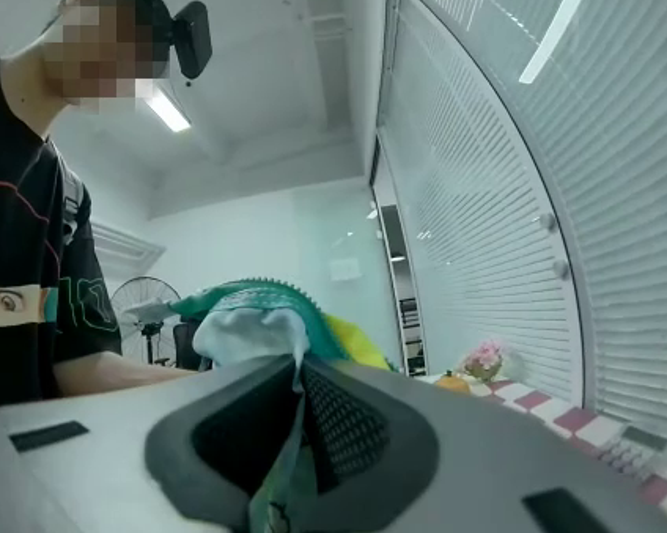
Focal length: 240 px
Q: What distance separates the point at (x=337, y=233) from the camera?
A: 231.1 centimeters
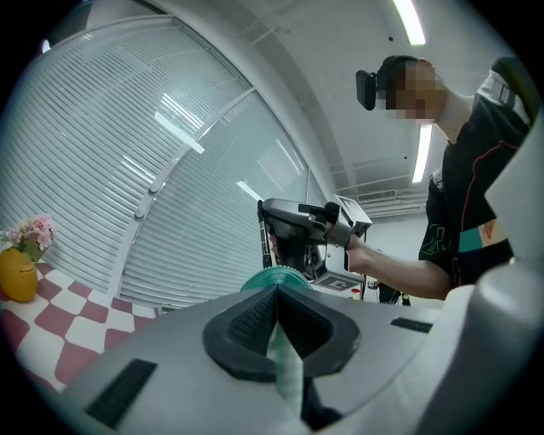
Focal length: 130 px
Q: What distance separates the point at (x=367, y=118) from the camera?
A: 145.5 centimeters
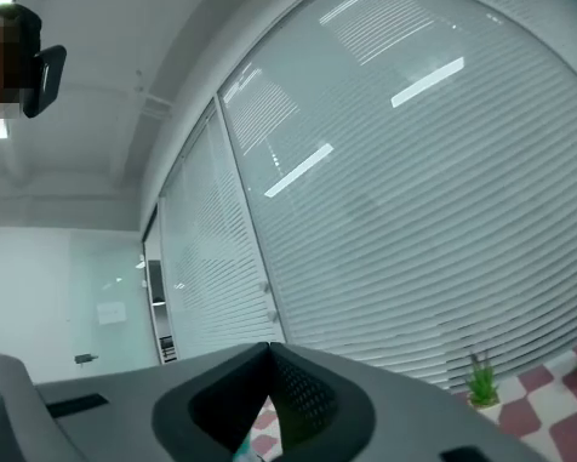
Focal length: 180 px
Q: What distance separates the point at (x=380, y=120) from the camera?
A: 41.2 centimeters
